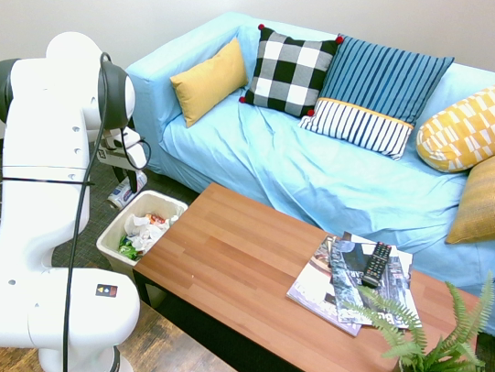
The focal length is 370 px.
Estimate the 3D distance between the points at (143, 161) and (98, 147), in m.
0.175
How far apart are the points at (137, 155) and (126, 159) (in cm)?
4.5
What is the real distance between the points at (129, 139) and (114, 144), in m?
0.046
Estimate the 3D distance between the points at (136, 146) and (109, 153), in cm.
11.9
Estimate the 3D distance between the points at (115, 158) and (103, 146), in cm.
6.1
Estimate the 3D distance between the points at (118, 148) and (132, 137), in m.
0.053
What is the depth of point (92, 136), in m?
0.956
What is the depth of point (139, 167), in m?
1.076
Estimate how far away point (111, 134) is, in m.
0.969
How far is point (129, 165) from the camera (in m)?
1.095
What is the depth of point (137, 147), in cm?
106.6
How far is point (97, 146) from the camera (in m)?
1.151
